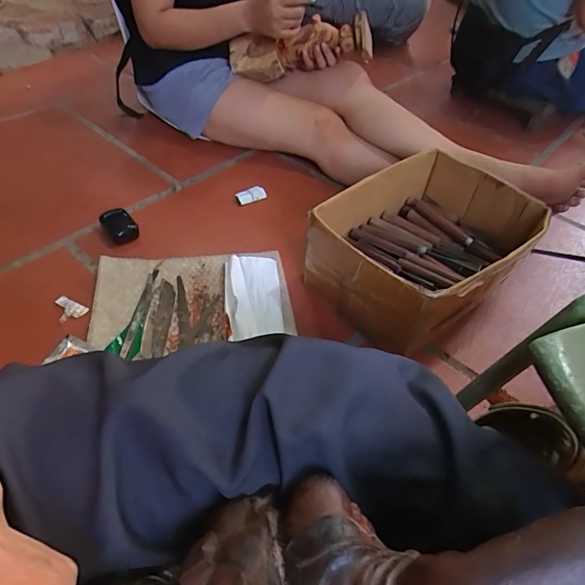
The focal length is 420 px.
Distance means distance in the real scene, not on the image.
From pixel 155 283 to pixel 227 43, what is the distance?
1.837ft

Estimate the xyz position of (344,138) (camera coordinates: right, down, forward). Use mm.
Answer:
(109, -325, 887)

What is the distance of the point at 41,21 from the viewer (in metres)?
1.21

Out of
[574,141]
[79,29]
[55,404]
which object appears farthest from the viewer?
[79,29]

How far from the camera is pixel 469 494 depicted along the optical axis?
12.16 inches

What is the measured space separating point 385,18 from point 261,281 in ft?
3.69

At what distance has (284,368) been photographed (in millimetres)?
293

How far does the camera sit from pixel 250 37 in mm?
849

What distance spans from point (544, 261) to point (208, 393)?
714 millimetres

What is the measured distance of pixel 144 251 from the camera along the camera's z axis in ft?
2.50

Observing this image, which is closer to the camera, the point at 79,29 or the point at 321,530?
the point at 321,530

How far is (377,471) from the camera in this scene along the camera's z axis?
0.30 metres

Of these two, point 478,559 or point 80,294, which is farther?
point 80,294

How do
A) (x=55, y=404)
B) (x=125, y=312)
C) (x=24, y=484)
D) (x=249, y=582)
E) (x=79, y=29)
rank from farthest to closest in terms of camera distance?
1. (x=79, y=29)
2. (x=125, y=312)
3. (x=55, y=404)
4. (x=24, y=484)
5. (x=249, y=582)

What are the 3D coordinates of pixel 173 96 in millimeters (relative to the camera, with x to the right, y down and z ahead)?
(-274, -449, 969)

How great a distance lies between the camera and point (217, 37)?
2.917ft

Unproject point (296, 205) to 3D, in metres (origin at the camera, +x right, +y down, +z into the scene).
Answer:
(0.009, -0.178, 0.864)

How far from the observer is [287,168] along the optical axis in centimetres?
95.2

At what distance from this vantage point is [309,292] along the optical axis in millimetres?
726

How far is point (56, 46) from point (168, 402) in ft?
4.60

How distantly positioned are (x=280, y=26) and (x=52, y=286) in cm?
62.4

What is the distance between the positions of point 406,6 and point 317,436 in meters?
1.43

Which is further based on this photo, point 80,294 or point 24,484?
point 80,294
